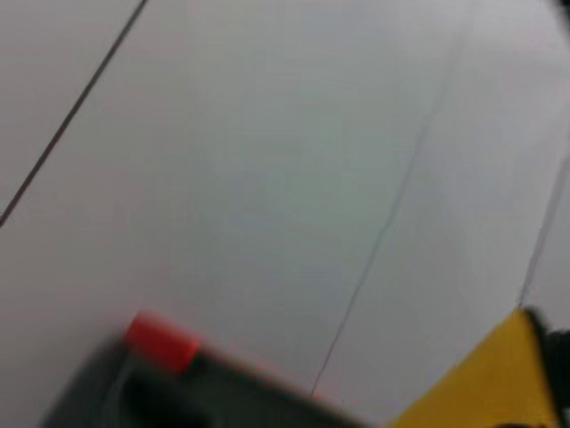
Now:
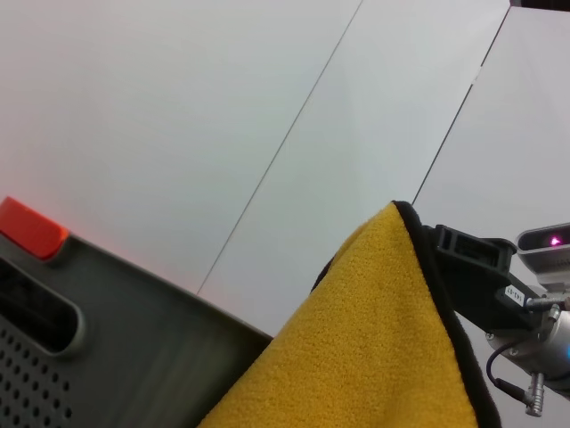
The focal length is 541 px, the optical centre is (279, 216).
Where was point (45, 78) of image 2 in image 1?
[154, 221]
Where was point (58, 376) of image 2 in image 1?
out of view
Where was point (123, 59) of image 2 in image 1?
[219, 194]
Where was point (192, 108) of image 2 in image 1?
[284, 227]
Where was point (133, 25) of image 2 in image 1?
[225, 163]
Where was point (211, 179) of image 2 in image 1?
[308, 292]
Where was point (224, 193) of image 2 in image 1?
[322, 304]
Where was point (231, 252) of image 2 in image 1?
[335, 363]
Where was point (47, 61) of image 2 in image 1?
[155, 207]
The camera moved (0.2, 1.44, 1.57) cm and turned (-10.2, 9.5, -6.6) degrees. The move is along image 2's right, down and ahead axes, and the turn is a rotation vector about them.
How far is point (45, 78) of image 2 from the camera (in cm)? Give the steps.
In image 1: (154, 221)
Lens distortion: small
Without the rotation = (154, 221) rotated by (10.2, -9.5, 6.6) degrees = (58, 100)
Shift in y = 100 - 78 = 22 px
Pixels from centre = 100 - 216 = -116 px
Depth = (focal length * move down - pixels from centre * move ahead) / shift = (541 * 1.44 - (-116) * 1.57) / 22 = (779.04 - (-182.12)) / 22 = 961.16 / 22 = 43.7 cm
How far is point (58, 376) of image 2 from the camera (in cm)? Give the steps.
In image 1: out of view, so can't triangulate
Depth by eye ~ 29.8 cm
